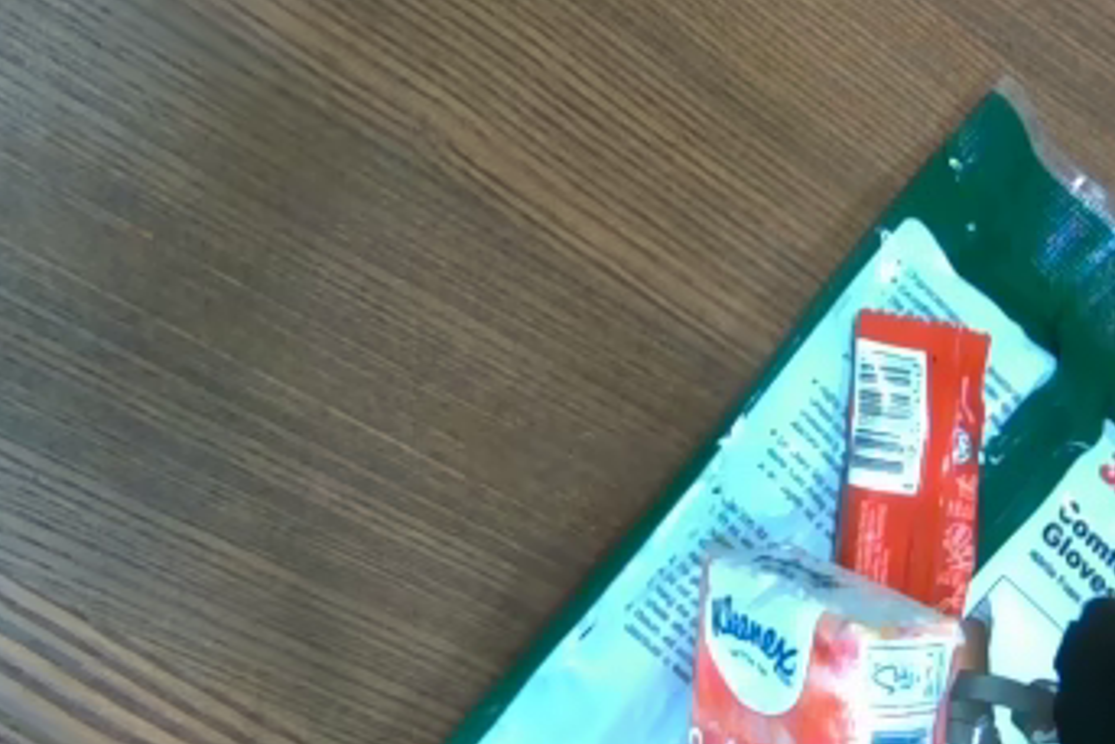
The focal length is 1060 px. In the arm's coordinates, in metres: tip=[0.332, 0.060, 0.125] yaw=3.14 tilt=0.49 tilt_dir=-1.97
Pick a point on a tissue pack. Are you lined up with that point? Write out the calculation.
Tissue pack: pixel (817, 719)
Going straight down, the gripper lands at: (387, 436)
Error right in the image ≈ 0.073 m
Error up in the image ≈ -0.045 m
Image right, in the arm's axes = (cos(yaw), sin(yaw)) = (cos(3.14), sin(3.14)) = (-1.000, 0.002)
Image up, in the arm's axes = (-sin(yaw), cos(yaw)) = (-0.002, -1.000)
Move = error right × image right + error up × image up = 0.073 × (-1.000, 0.002) + (-0.045) × (-0.002, -1.000) = (-0.073, 0.045) m
New position = tip + move = (0.332, 0.060) + (-0.073, 0.045) = (0.259, 0.105) m
Distance to move = √((-0.073)² + 0.045²) = 0.086 m
Lined up (within 0.02 m)? 0.086 ≥ 0.02, so no
